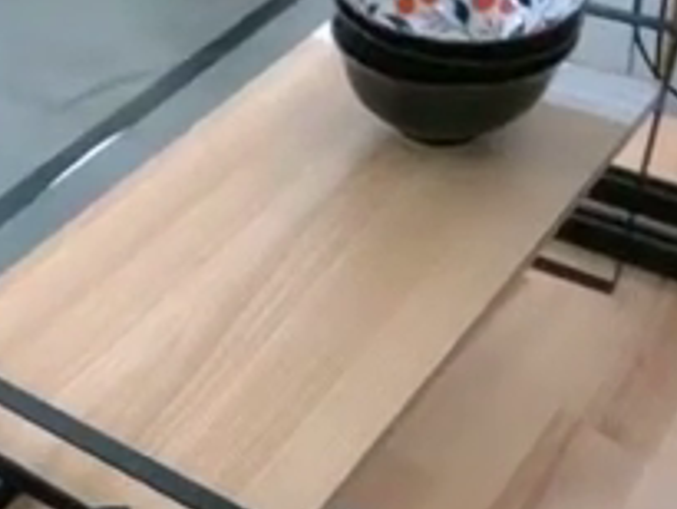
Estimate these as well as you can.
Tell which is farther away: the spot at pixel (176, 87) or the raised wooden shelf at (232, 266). the spot at pixel (176, 87)
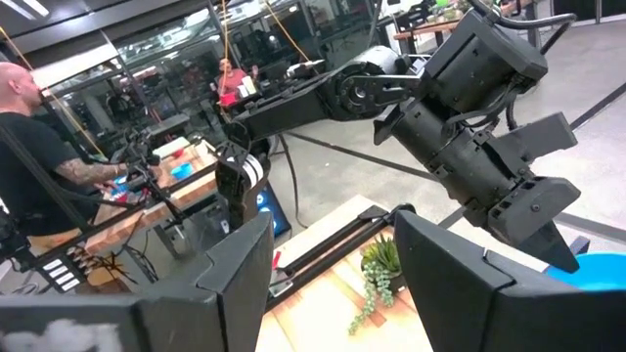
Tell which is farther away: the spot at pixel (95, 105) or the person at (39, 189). the spot at pixel (95, 105)
